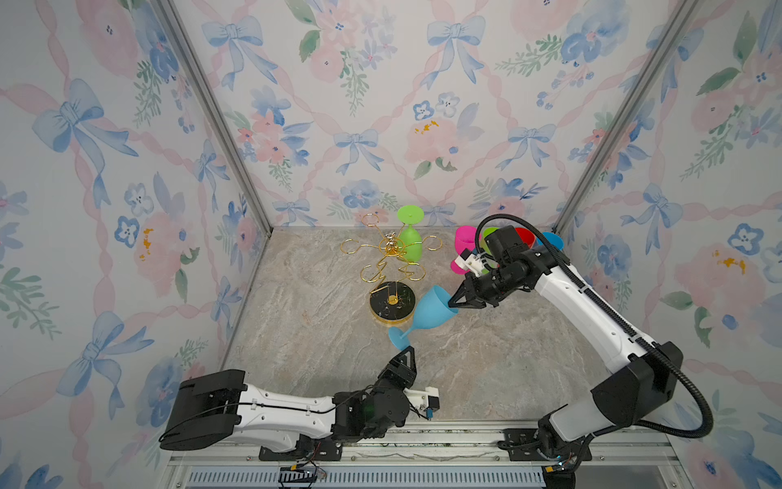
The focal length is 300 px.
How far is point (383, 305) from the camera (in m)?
0.993
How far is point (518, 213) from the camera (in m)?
1.226
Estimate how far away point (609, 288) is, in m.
0.986
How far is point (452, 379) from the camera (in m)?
0.864
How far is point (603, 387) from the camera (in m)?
0.467
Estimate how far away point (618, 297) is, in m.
0.940
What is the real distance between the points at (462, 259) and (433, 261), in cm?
38.5
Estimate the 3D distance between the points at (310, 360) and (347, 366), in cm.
11.1
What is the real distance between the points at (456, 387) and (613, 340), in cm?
49.0
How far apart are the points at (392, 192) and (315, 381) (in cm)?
69.7
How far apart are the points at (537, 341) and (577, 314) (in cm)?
48.9
